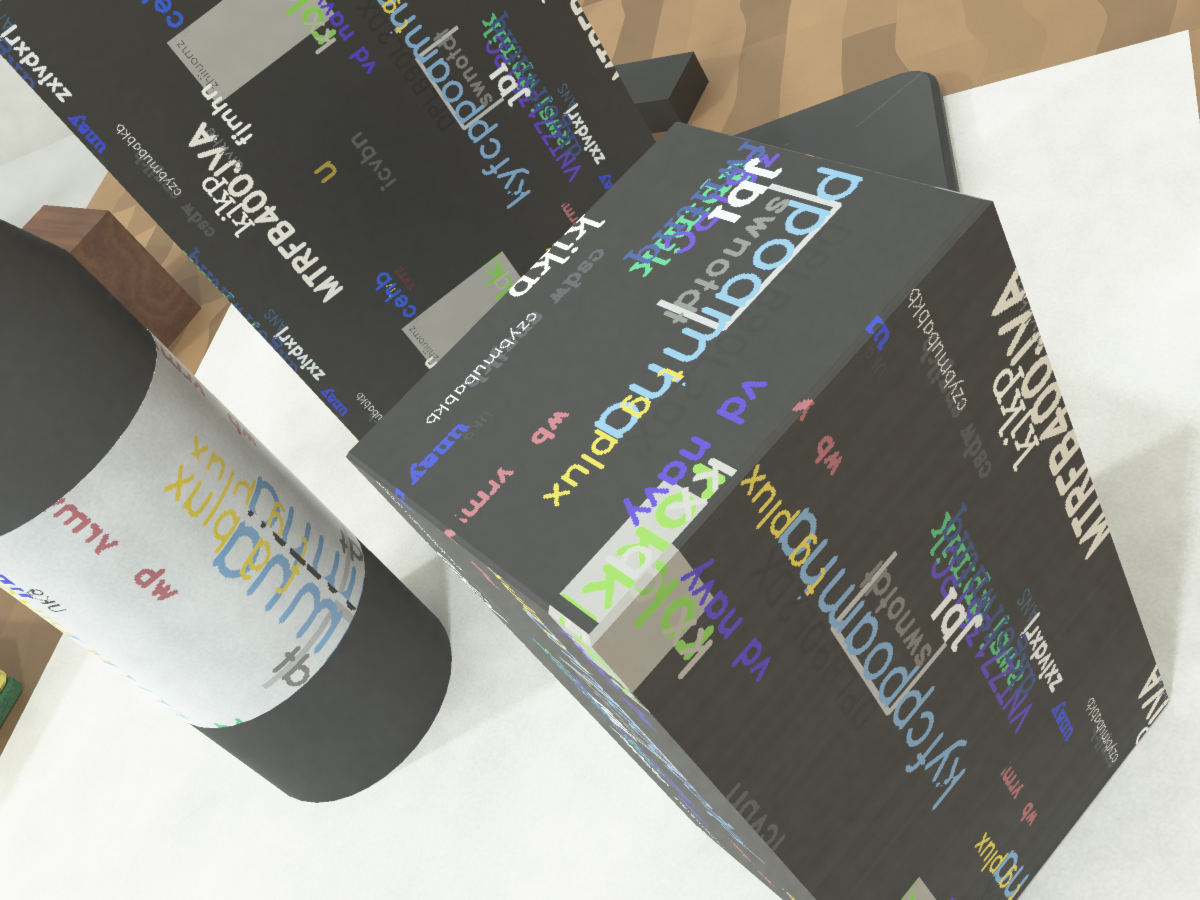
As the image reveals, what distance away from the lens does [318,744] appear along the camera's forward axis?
0.313 metres

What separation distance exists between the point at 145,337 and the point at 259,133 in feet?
0.164

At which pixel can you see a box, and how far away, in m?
(793, 519), 0.162 m

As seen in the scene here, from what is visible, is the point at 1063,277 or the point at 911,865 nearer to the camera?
the point at 911,865

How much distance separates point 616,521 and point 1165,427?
176 millimetres

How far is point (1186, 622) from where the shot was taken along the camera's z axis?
0.256 metres

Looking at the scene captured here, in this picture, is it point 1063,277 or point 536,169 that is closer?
point 536,169

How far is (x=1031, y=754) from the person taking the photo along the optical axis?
0.724 feet

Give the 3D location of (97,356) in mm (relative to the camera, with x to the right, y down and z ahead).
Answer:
(-97, -18, 254)

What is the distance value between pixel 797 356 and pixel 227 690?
0.601ft

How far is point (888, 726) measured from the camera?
0.627 feet

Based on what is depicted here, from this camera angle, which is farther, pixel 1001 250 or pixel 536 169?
pixel 536 169

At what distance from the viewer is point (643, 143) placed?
0.960ft

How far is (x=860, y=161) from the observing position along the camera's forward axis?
38.0 cm

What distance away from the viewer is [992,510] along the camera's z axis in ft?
0.616

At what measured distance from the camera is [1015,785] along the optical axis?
22.1 cm

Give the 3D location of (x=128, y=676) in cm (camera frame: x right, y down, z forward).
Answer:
(-10.6, 5.1, 29.5)
